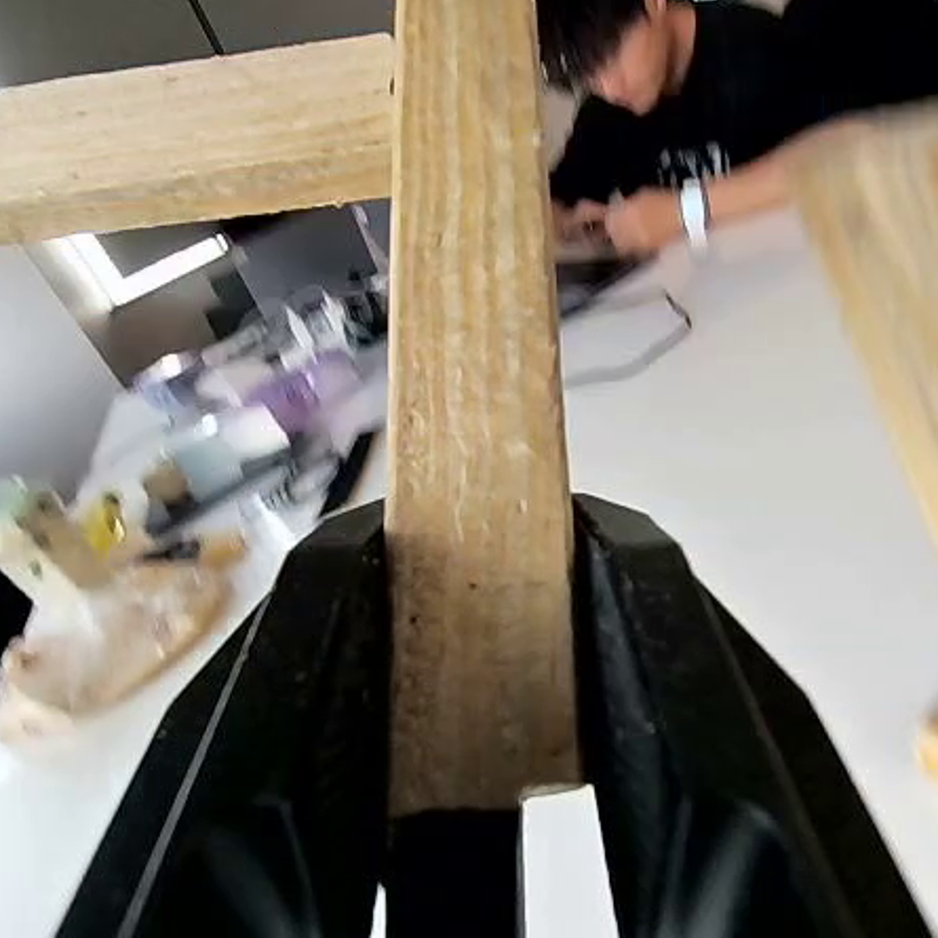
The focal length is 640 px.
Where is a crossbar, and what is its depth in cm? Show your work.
Pixel: (89, 138)
Edge pixels: (74, 77), (95, 230)
Apparent size = sqrt((95 - 74)^2 + (230 - 77)^2) = 154 px
Physical size: about 2.9 cm
Depth = focal length * physical size / apparent size = 640 * 2.9 / 154 = 12.1 cm
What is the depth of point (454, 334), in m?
0.087
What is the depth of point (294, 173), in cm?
11.5
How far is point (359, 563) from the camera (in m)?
0.071
